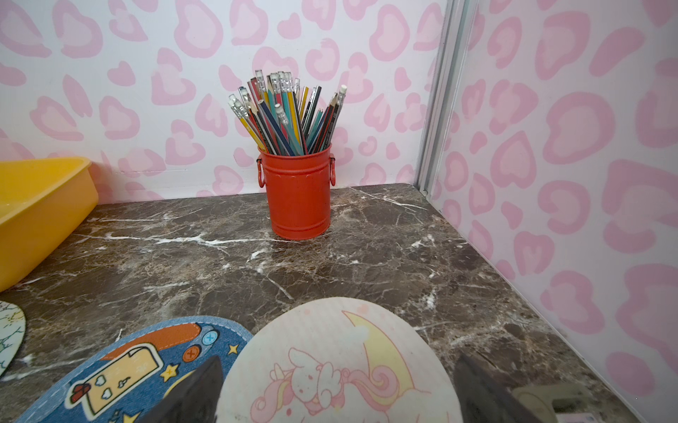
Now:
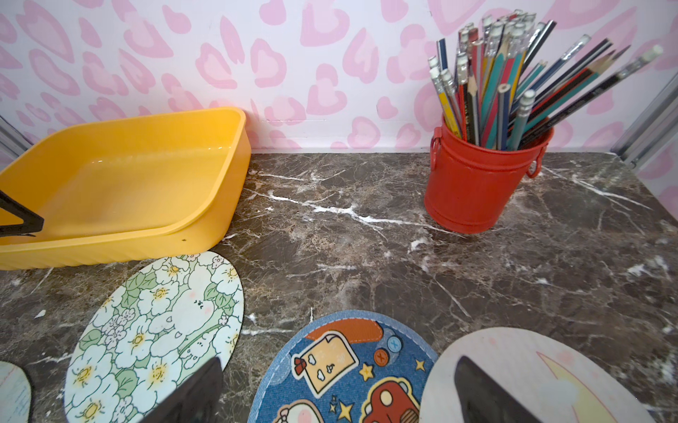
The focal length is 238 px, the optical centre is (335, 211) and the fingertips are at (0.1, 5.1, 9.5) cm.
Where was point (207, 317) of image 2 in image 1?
out of view
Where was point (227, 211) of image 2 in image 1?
[30, 253]
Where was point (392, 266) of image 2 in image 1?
[228, 274]
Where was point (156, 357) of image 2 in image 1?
out of view
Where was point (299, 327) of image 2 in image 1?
[96, 351]
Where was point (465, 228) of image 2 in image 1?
[299, 234]
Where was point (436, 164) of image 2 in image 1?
[264, 181]
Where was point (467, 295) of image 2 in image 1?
[293, 283]
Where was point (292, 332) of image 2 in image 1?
[84, 360]
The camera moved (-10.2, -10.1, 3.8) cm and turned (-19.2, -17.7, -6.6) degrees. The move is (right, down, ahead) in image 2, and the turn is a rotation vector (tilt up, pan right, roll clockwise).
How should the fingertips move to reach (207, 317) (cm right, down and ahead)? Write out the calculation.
Match in image 1: out of view, so can't triangulate
Depth ≈ 26.0 cm
Right of the camera ≈ -14.1 cm
Down from the camera ≈ 10.8 cm
Offset = (right, down, depth) - fingertips = (-14.1, 10.8, 26.0) - (0.1, 5.1, 9.5) = (-14.2, 5.7, 16.5) cm
If I closed now, would that point be between the fingertips? no
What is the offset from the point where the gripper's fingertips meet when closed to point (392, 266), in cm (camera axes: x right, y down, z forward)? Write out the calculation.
Match in image 1: (228, 274)
Lens distortion: small
With the camera's turn undone = (228, 274) rotated by (19.2, 17.7, 6.6) degrees = (308, 183)
Parallax in x = 308 - 392 = -84 px
Pixels from centre = 308 - 335 = -27 px
Depth = (focal length × move right - pixels from centre × move ahead) / parallax = (238 × (-10.2) - (-27) × 3.8) / (-84) = (-2427.6 - (-102.6)) / (-84) = -2325 / (-84) = 27.7 cm
Right of the camera ≈ 6.6 cm
Down from the camera ≈ 6.0 cm
Offset = (right, down, depth) - fingertips = (6.6, 6.0, 27.7) - (0.1, 5.1, 9.5) = (6.5, 0.9, 18.2) cm
If I closed now, would that point be between the fingertips? no
